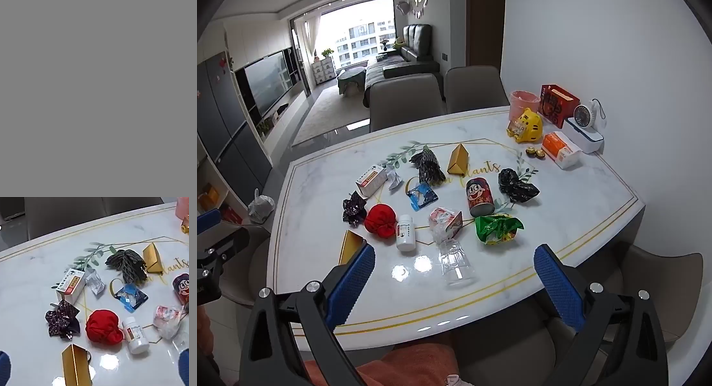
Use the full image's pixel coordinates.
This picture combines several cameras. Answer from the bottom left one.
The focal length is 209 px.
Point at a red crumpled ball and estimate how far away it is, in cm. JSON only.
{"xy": [104, 327], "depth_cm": 44.3}
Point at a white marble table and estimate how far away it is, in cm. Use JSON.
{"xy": [11, 319], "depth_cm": 53.1}
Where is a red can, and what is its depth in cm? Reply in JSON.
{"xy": [188, 292], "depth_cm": 50.0}
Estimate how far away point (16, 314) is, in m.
0.541
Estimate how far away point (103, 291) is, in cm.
58.4
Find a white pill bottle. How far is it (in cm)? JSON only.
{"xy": [137, 334], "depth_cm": 44.1}
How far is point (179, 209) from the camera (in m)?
0.828
